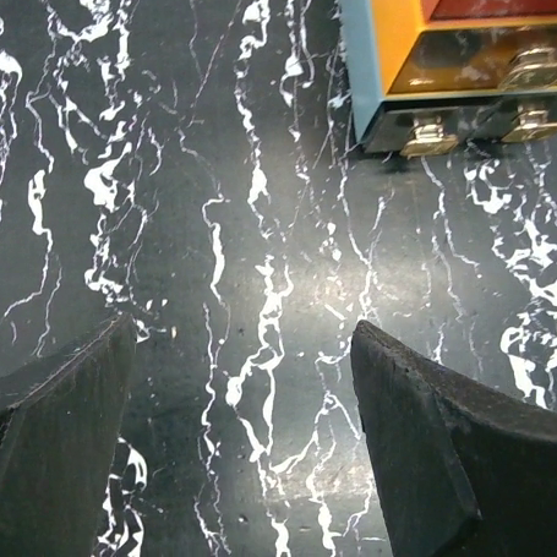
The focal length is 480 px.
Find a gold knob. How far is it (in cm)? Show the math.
Location: (536, 67)
Endpoints: (535, 47), (537, 87)
Size in the image = √((537 - 535)² + (87 - 47)²) = 40 px
Real size ≈ 2.4 cm
Distance = focal length · real size / size in the image = 480 · 2.4 / 40 = 28.8 cm
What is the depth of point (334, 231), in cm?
38.0
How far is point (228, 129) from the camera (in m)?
0.394
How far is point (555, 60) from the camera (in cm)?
27.9
